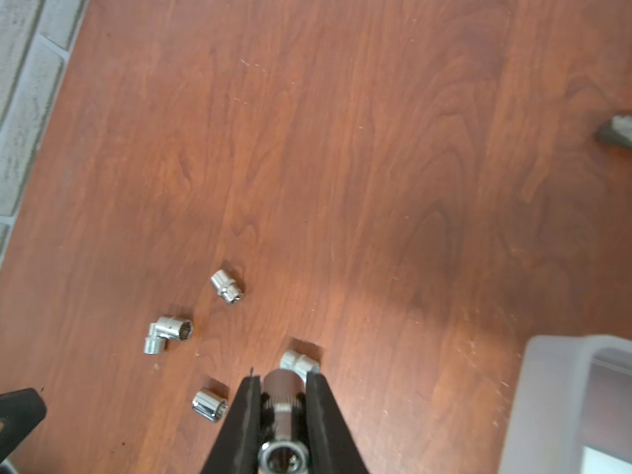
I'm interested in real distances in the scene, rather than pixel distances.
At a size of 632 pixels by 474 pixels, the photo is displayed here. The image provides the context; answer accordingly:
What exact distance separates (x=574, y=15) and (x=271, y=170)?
223mm

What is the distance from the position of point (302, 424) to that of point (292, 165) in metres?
0.20

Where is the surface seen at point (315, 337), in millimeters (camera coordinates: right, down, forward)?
(-2, 68, 213)

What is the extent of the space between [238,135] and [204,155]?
0.04 metres

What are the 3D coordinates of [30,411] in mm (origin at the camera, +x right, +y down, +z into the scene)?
(-136, 78, 125)

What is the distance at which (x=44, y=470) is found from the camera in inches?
10.72

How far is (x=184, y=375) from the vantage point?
0.796 feet

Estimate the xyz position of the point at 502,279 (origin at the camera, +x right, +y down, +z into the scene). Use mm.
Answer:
(109, 23, 184)

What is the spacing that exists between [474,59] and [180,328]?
0.29 metres

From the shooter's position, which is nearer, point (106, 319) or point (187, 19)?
point (106, 319)

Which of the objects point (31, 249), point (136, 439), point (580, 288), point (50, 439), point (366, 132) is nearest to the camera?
point (580, 288)

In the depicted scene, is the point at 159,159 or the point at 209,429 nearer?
the point at 209,429

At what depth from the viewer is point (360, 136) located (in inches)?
8.86

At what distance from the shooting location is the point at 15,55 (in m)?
0.39

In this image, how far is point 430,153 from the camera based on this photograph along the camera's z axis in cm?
20.8

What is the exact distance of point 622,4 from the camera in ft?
0.63

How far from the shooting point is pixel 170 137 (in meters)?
0.30

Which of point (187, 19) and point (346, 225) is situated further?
point (187, 19)

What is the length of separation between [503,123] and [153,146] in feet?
1.06

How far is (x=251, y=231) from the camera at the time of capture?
0.25m

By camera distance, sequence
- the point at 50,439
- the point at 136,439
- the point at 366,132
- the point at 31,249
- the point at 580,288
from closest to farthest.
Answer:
the point at 580,288, the point at 366,132, the point at 136,439, the point at 50,439, the point at 31,249

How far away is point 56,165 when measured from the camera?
36.1 centimetres

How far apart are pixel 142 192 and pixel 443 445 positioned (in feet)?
1.09
